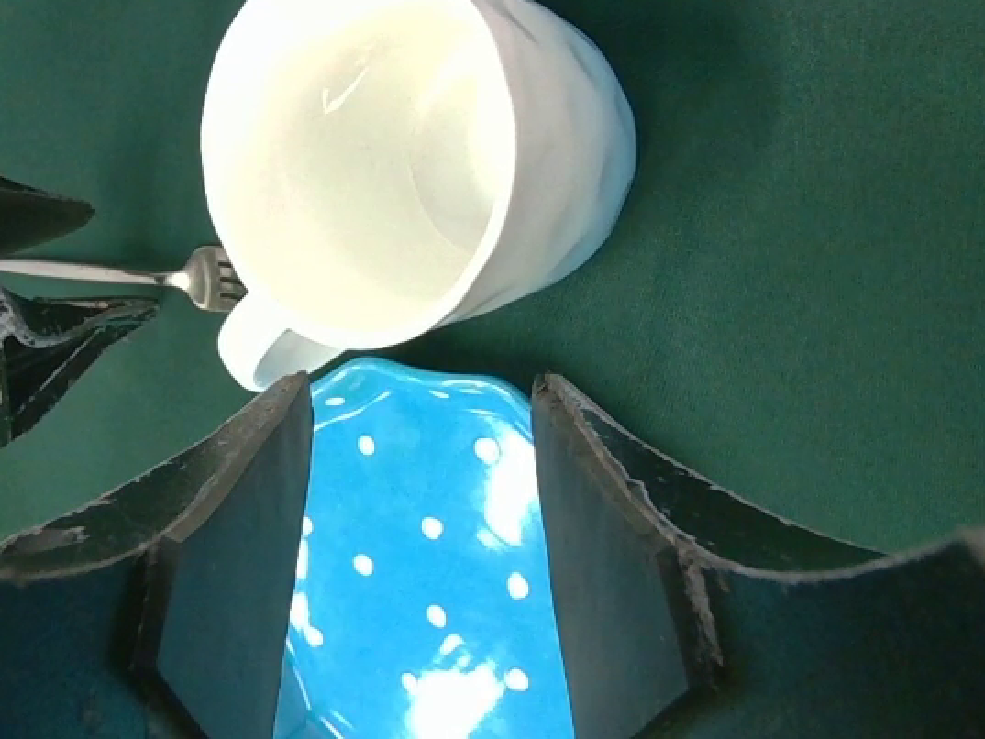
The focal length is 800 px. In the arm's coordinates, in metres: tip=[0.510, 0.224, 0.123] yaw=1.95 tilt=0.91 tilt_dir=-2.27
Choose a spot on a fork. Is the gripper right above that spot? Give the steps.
Fork: pixel (208, 281)
Spot straight below the gripper: (605, 320)
Offset right in the image ≈ -0.169 m
Offset up in the image ≈ 0.004 m
Image right, in the arm's axes = (cos(yaw), sin(yaw)) = (cos(1.95), sin(1.95)) = (-0.370, 0.929)
Image up, in the arm's axes = (-sin(yaw), cos(yaw)) = (-0.929, -0.370)
Move = offset right × image right + offset up × image up = -0.169 × (-0.370, 0.929) + 0.004 × (-0.929, -0.370) = (0.059, -0.158) m
Goal = tip + move = (0.510, 0.224) + (0.059, -0.158) = (0.569, 0.066) m
Length of the move = √(0.059² + (-0.158)²) = 0.169 m
Lined up (within 0.02 m)? 0.169 ≥ 0.02, so no
